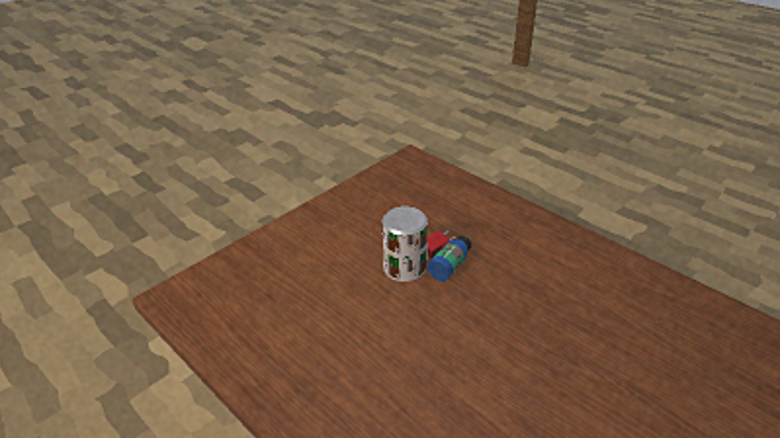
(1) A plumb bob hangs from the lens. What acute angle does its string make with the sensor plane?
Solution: around 38 deg
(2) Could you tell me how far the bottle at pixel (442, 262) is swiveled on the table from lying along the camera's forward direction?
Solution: around 37 deg
